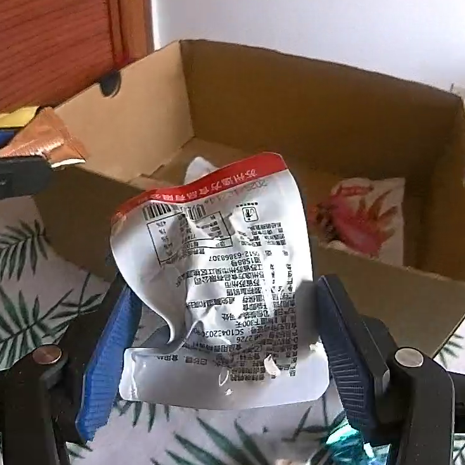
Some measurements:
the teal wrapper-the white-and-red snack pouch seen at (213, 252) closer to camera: the white-and-red snack pouch
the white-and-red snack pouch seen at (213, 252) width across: 5 cm
